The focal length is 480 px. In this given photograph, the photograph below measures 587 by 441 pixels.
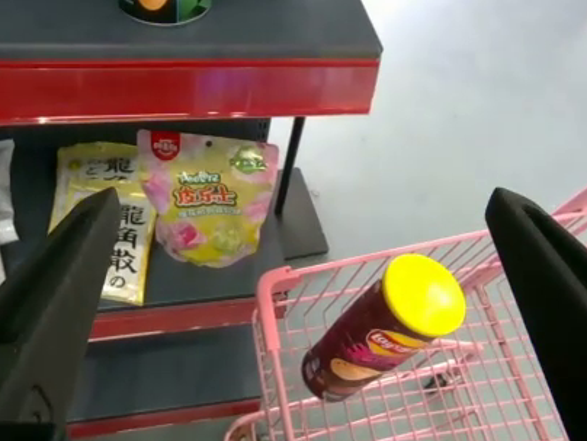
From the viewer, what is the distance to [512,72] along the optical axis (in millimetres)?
2013

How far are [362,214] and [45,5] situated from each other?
4.055ft

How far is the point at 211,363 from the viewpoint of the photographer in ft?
3.243

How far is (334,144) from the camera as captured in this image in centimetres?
160.8

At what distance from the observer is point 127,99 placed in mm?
307

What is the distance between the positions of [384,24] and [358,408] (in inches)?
62.44

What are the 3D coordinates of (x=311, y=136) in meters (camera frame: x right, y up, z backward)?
(0.061, 0.281, -1.608)

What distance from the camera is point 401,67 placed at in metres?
1.896

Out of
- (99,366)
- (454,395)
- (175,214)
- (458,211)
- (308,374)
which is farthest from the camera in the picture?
(458,211)

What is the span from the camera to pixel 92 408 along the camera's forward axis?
0.913 m

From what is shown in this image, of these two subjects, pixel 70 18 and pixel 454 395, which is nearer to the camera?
pixel 70 18

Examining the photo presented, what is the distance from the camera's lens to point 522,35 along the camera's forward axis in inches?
86.97

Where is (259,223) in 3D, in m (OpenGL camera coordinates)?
(-0.046, -0.005, -0.646)

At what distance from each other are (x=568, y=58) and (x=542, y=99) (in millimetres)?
366

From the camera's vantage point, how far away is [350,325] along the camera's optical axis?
42.6 centimetres

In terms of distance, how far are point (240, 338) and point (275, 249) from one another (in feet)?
1.251

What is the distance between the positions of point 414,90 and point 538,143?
48.5 centimetres

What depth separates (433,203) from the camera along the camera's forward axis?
155.9cm

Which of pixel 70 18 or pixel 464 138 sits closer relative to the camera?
pixel 70 18

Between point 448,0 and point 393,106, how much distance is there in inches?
33.88

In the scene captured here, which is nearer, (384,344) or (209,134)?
(384,344)

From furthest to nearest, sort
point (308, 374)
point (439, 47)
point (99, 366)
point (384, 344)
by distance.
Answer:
1. point (439, 47)
2. point (99, 366)
3. point (308, 374)
4. point (384, 344)

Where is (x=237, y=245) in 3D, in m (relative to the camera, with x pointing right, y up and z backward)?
(-0.077, -0.035, -0.660)
